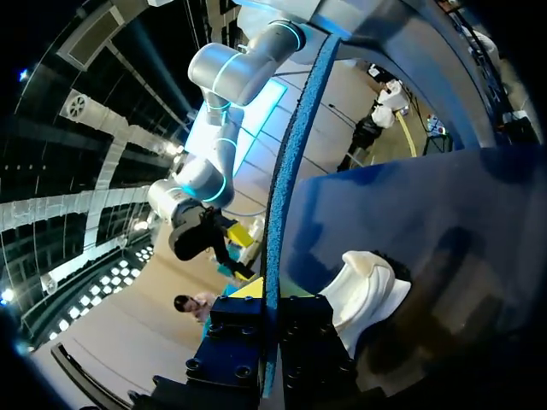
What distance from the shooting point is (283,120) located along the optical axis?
6.710 feet

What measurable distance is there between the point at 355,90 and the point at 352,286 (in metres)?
2.79

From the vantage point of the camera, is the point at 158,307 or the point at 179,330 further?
the point at 158,307

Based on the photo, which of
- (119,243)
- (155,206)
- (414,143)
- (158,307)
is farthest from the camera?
(119,243)

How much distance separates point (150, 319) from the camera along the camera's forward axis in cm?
145.4

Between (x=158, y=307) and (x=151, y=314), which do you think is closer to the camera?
(x=151, y=314)

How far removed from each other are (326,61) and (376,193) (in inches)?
16.36

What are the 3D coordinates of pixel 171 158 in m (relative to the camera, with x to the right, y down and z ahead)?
(-3.481, -1.758, 5.384)

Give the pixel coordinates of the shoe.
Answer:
(363, 290)

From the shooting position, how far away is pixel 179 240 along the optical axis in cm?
29.3

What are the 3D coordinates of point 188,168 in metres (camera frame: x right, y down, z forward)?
(-0.234, -0.114, 0.459)

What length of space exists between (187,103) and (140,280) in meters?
5.21

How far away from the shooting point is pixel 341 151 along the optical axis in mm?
2256

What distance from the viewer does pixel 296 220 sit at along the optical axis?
83.0cm

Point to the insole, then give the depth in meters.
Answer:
(287, 196), 0.075 meters

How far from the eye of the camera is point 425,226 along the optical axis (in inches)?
8.96

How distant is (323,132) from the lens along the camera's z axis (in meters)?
2.18

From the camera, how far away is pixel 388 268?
0.21 m

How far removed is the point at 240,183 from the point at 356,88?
221.7 centimetres
